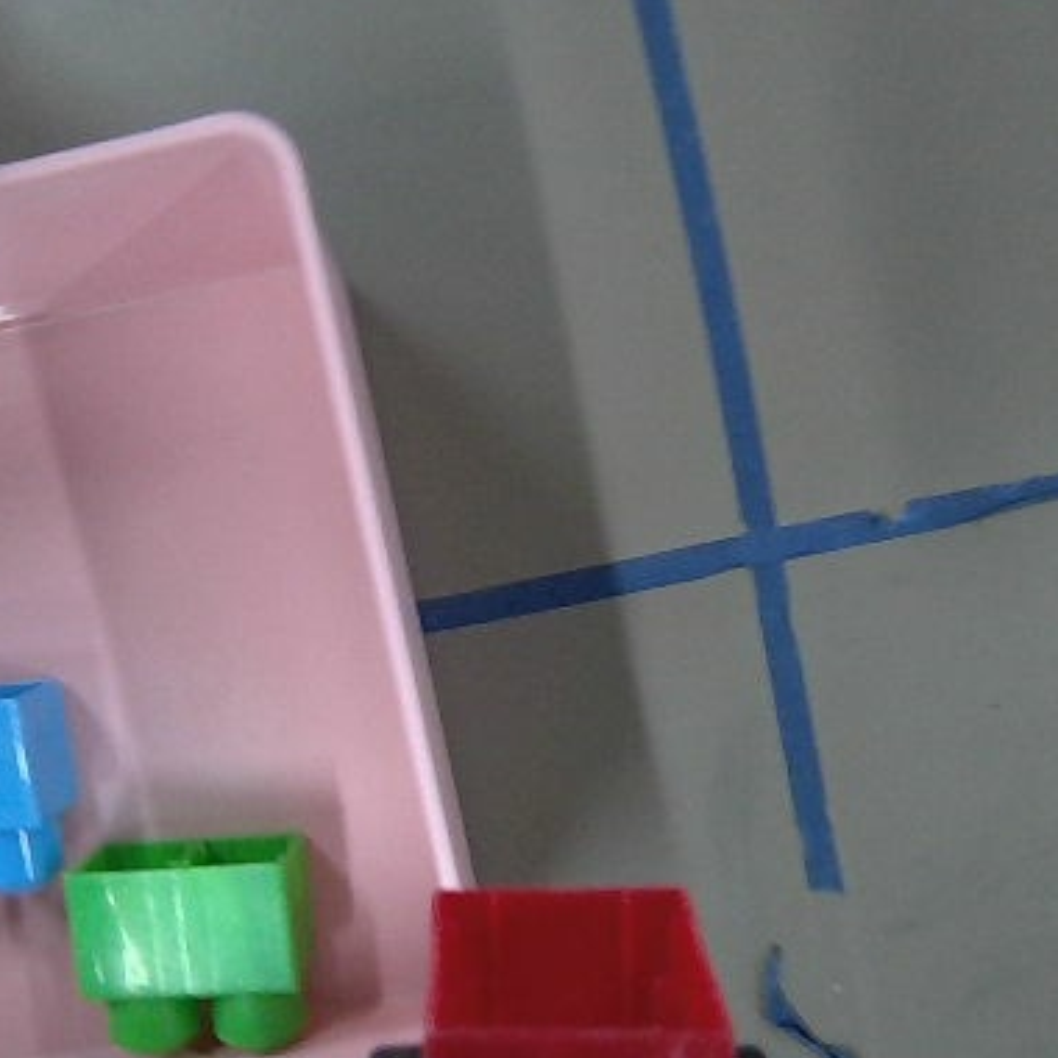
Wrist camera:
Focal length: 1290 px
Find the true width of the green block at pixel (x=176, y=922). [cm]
Approx. 6.5 cm.
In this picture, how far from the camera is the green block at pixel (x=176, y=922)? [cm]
Approx. 36.3 cm.
